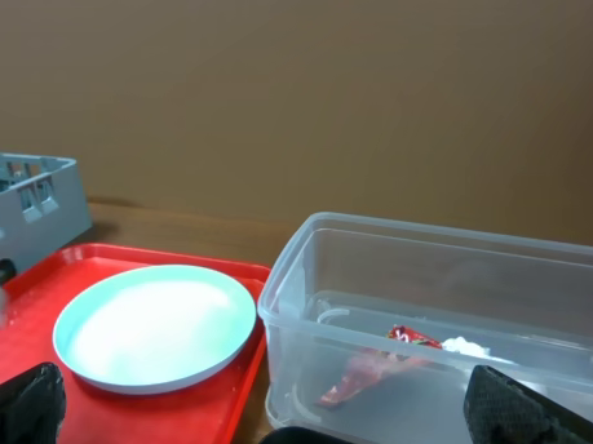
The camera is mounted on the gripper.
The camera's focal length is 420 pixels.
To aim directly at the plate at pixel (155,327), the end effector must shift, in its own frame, down.
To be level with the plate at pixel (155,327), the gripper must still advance 25.5 cm.
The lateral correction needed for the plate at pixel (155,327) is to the left.
